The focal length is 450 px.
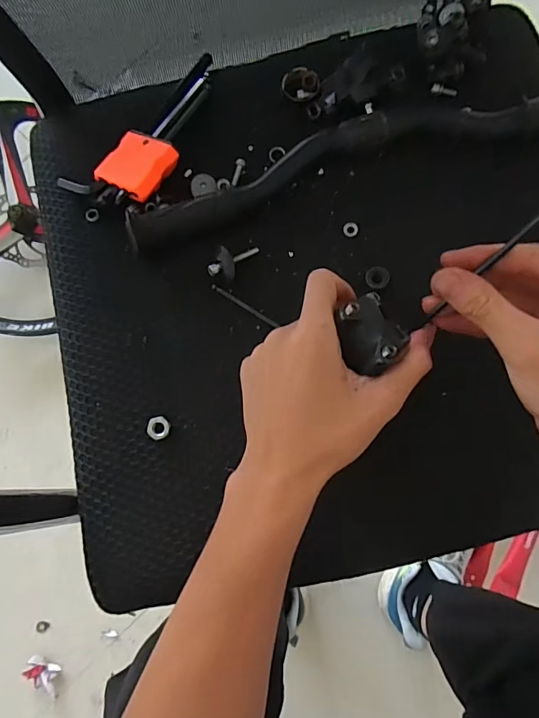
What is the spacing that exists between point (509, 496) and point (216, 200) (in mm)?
327

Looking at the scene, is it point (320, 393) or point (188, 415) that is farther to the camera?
point (188, 415)

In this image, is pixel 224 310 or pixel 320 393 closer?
pixel 320 393

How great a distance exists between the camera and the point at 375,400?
0.256 meters

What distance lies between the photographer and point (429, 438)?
1.259 ft

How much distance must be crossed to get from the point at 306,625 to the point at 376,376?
2.109ft

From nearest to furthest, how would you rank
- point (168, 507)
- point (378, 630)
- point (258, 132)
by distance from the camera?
point (168, 507), point (258, 132), point (378, 630)

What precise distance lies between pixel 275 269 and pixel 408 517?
235 mm

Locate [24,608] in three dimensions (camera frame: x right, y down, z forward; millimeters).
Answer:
(-428, 435, 777)

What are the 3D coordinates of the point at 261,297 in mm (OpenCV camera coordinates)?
(-6, -51, 365)

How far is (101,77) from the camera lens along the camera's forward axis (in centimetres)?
92.9

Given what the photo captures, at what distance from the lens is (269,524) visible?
0.239 meters

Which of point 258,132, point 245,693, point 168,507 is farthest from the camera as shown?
point 258,132

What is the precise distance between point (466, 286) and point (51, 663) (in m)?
0.900

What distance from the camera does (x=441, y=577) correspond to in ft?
2.086

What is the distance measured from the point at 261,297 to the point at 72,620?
73.9 centimetres

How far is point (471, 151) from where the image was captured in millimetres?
377

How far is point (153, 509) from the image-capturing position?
1.108 feet

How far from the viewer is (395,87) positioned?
0.370 meters

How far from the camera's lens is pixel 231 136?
387 mm

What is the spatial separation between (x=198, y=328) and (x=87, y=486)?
151 millimetres

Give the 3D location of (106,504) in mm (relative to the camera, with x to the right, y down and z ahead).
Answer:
(-126, 113, 344)
